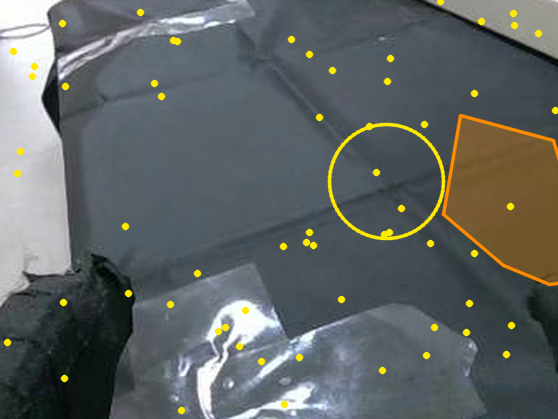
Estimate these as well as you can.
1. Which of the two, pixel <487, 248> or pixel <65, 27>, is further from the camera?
pixel <65, 27>
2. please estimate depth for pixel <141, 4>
around 68.1 centimetres
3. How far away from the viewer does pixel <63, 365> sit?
around 8.0 centimetres
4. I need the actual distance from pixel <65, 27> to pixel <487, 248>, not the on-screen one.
around 52.9 centimetres
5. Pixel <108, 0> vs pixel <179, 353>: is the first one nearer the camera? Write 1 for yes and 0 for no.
0
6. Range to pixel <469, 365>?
around 21.9 centimetres
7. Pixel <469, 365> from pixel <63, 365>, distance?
around 16.8 centimetres
